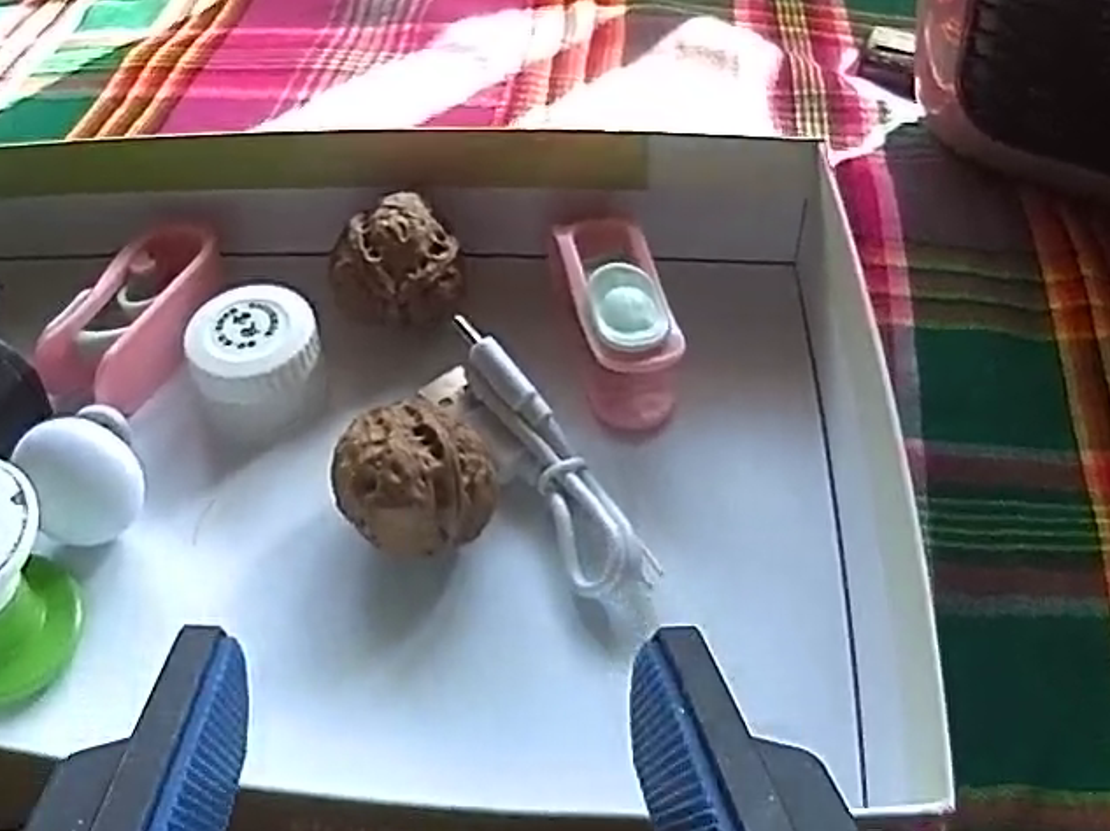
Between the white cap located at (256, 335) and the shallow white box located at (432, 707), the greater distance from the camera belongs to the white cap.
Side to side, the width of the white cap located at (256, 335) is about 26 mm.
